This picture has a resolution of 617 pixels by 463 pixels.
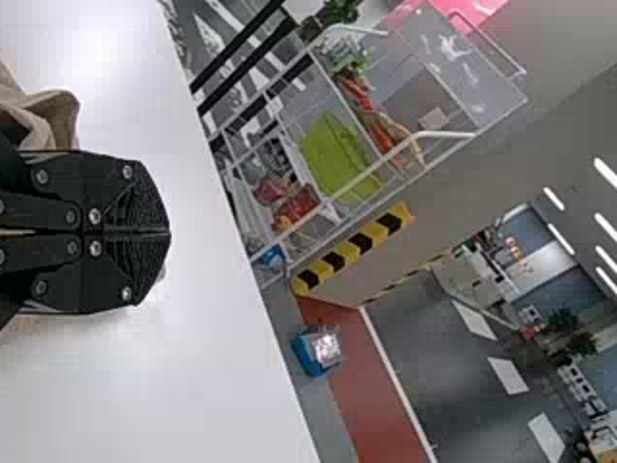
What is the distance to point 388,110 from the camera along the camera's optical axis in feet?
7.97

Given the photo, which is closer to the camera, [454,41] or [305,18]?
[454,41]

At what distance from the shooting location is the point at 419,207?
2190 millimetres

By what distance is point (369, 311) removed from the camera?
3.30 meters

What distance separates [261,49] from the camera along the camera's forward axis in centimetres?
238.1

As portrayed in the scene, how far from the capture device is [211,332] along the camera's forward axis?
434mm

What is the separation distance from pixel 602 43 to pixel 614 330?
13.14 metres

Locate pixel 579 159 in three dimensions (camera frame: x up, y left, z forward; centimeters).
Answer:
(41.6, -155.9, 238.5)

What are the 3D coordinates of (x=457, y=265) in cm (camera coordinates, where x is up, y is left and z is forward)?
(-55.0, -243.7, 681.4)

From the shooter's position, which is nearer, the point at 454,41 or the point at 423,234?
the point at 454,41

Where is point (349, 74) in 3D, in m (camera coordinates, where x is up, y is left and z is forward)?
(0.693, -0.183, 1.839)

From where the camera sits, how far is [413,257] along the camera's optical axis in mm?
2655

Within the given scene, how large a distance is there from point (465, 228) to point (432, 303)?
286.7 centimetres

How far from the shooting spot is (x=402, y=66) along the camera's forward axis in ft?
7.60

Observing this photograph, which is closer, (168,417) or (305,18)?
(168,417)

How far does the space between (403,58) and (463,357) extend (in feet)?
12.29

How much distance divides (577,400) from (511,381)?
768.1 cm

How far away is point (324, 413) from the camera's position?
1.89 meters

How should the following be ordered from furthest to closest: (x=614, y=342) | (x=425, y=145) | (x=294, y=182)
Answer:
(x=614, y=342)
(x=294, y=182)
(x=425, y=145)

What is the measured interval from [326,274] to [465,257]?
16.764ft

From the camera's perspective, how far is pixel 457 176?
6.836 feet

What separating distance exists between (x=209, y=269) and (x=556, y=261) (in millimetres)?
13368

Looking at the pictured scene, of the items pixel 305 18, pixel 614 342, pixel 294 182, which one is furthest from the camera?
pixel 614 342
